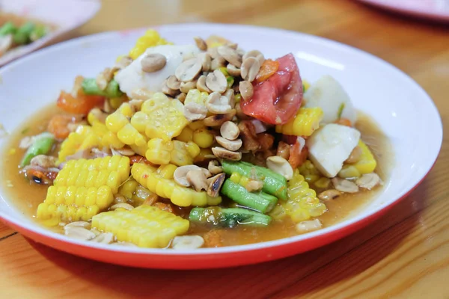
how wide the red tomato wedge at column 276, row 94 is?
2.6 cm
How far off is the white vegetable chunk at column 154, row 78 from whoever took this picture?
38.6 cm
